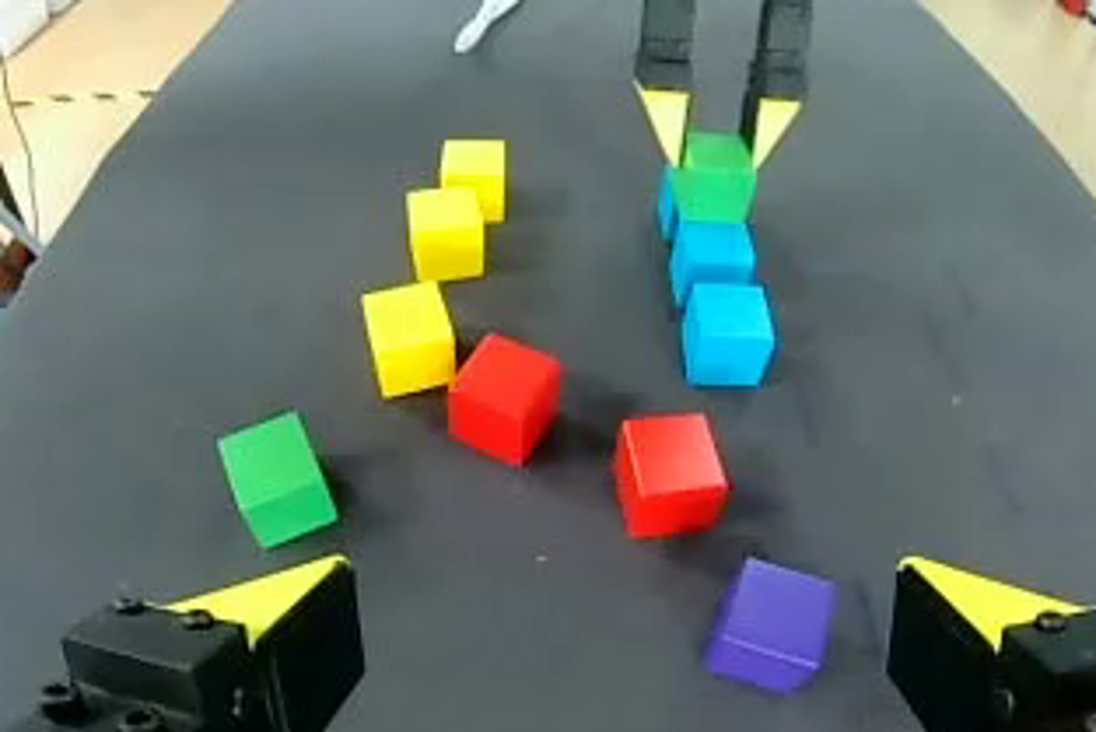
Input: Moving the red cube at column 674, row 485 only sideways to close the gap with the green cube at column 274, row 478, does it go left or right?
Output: left
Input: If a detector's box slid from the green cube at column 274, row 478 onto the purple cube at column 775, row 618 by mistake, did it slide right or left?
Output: right
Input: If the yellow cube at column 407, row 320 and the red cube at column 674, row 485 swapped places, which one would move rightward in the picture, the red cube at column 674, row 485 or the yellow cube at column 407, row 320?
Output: the yellow cube
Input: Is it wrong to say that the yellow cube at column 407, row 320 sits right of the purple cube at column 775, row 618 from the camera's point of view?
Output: yes
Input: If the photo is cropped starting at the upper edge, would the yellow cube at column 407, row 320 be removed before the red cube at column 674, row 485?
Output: yes
